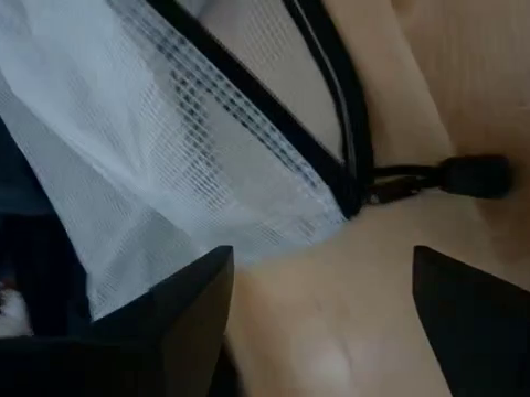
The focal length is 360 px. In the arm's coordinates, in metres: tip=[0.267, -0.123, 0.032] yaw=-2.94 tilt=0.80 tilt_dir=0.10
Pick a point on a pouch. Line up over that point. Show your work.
Pouch: at (191, 143)
Spot straight below the gripper: (382, 232)
Error right in the image ≈ -0.042 m
Error up in the image ≈ 0.035 m
Image right, in the arm's axes = (cos(yaw), sin(yaw)) = (cos(-2.94), sin(-2.94)) = (-0.980, -0.200)
Image up, in the arm's axes = (-sin(yaw), cos(yaw)) = (0.200, -0.980)
Move = error right × image right + error up × image up = -0.042 × (-0.980, -0.200) + 0.035 × (0.200, -0.980) = (0.048, -0.026) m
Target = tip + move = (0.267, -0.123) + (0.048, -0.026) = (0.315, -0.149) m
Length of the move = √(0.048² + (-0.026)²) = 0.055 m
Lined up already (within 0.02 m)? 0.055 ≥ 0.02, so no
